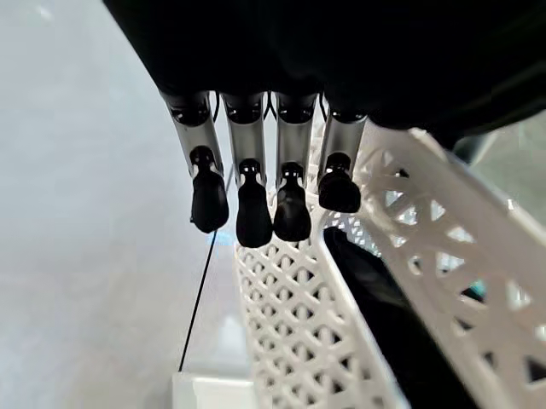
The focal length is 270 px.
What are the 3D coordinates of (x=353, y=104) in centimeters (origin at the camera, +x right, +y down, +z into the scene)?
(2.1, -3.2, 7.5)

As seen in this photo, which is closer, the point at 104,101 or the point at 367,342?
the point at 367,342

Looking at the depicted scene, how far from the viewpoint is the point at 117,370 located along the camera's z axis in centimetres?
43.4

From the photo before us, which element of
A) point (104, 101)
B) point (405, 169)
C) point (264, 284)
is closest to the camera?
point (405, 169)

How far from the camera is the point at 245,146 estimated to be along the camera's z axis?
0.353 feet

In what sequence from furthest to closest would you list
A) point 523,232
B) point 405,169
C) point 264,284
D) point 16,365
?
point 16,365
point 264,284
point 405,169
point 523,232

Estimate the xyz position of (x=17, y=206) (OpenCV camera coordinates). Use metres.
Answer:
(-0.424, -0.022, 0.434)

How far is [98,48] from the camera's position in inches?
20.86

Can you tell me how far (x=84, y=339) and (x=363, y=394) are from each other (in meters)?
0.469

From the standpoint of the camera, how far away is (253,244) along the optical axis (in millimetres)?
110

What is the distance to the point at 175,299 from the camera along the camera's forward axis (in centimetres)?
48.3

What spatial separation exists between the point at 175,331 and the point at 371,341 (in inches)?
16.75

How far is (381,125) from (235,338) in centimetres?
49.8

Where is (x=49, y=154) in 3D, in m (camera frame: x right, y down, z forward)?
(-0.396, -0.113, 0.465)

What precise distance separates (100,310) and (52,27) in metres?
0.539

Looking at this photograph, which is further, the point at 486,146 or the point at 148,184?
the point at 148,184

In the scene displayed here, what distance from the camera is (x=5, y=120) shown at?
451 millimetres

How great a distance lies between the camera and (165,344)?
1.520 ft

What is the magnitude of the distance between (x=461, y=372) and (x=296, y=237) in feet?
0.221

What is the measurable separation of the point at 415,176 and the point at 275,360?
0.146 m

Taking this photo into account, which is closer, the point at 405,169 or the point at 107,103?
the point at 405,169

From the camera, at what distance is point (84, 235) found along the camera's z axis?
457mm

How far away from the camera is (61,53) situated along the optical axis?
19.80 inches
